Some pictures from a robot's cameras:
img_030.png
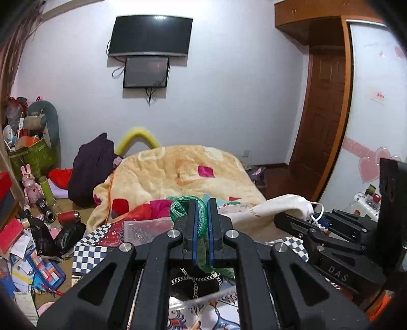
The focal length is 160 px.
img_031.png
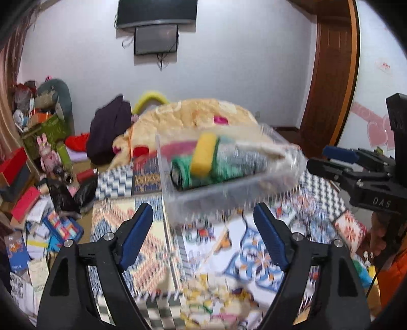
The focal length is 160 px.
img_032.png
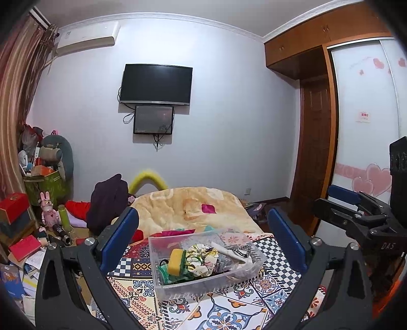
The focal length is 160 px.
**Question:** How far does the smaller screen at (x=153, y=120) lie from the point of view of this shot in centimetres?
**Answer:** 144.4

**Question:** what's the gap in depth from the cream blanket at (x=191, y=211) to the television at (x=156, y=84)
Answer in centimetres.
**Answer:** 51.9

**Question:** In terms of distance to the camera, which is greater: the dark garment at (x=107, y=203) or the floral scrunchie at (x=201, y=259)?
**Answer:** dark garment

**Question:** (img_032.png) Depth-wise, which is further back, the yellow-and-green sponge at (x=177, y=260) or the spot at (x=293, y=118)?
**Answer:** spot at (x=293, y=118)

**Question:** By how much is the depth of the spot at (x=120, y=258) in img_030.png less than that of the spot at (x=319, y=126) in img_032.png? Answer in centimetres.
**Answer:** 165.1

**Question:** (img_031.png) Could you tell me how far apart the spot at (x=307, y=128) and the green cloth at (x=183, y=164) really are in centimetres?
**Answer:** 243.3

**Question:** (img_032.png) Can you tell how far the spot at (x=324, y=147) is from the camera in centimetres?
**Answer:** 163.3

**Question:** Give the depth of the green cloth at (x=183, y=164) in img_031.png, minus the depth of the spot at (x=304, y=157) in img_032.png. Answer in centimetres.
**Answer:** -178.9

